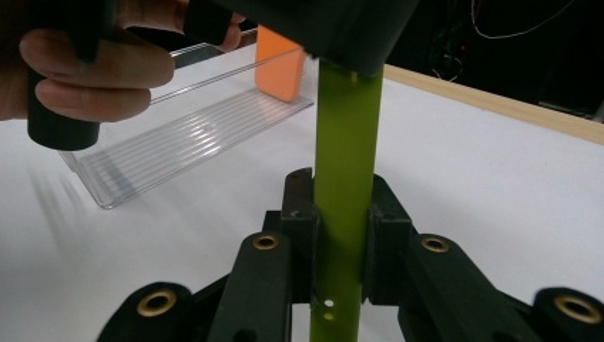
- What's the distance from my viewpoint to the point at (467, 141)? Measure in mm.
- about 301 mm
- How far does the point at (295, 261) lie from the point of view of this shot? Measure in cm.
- about 7.7 cm
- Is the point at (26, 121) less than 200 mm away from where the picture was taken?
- nope
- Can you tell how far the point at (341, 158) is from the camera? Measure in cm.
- about 7.6 cm
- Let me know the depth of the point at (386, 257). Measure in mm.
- about 76 mm
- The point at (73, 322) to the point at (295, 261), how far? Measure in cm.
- about 18.3 cm
